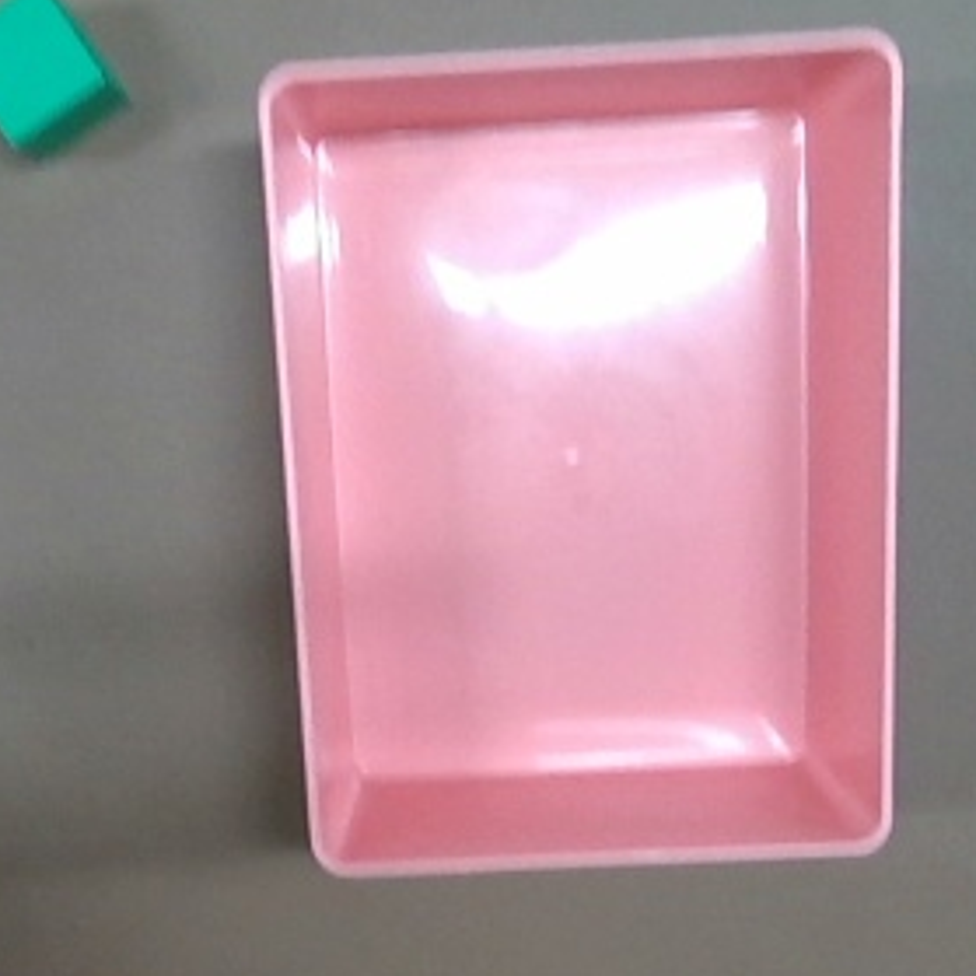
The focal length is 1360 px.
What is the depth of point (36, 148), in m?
0.588
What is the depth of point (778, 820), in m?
0.595
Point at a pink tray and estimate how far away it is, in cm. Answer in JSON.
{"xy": [306, 494], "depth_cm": 57.4}
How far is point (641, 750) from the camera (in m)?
0.659
